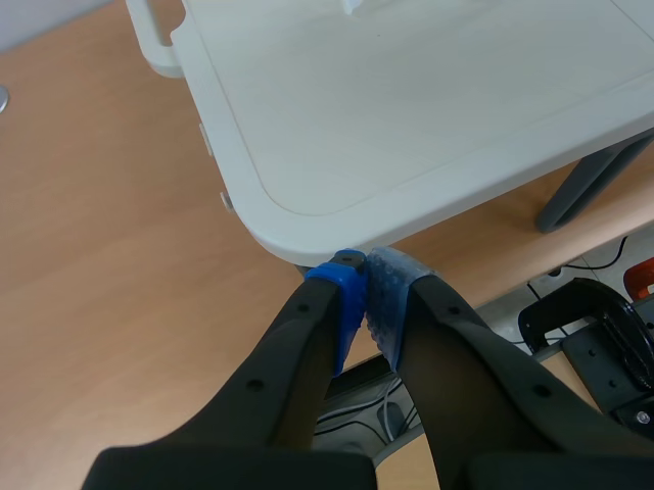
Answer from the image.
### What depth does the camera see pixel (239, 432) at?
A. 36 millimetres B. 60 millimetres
B

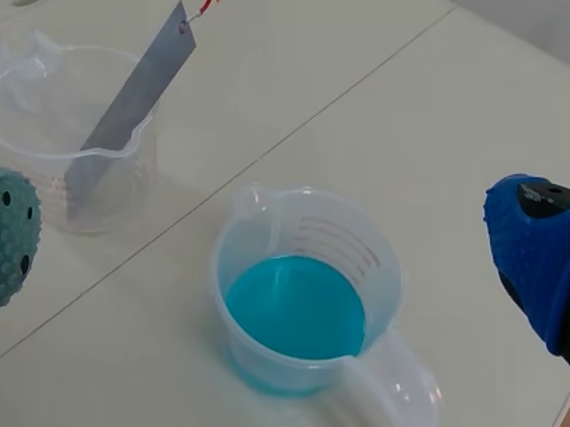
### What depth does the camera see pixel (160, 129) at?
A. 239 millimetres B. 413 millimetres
B

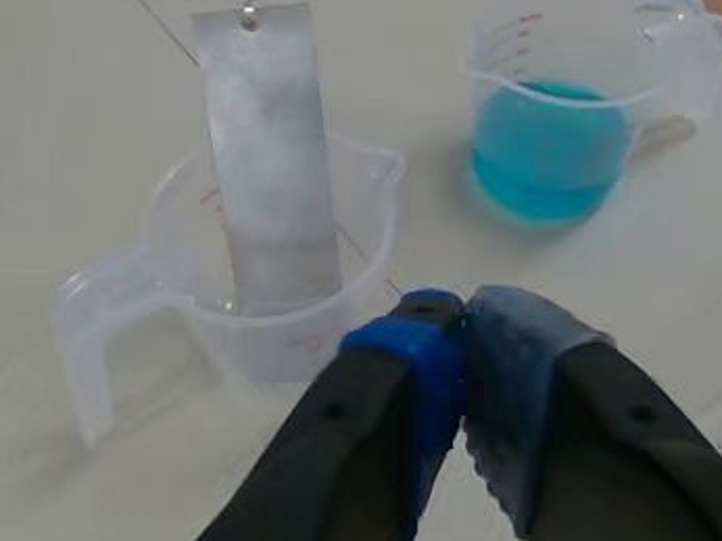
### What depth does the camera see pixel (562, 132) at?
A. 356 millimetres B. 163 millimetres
A

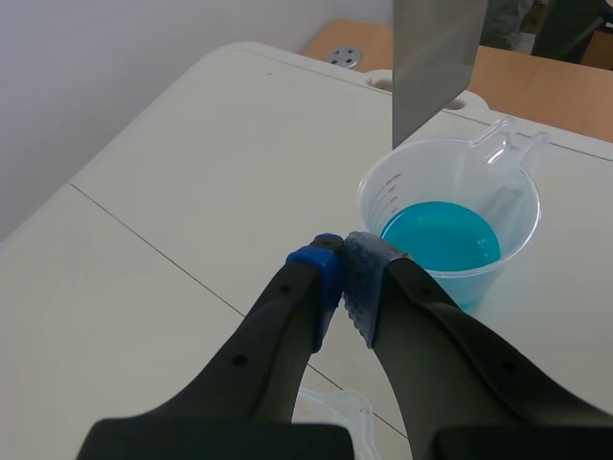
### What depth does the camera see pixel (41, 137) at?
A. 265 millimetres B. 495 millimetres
B

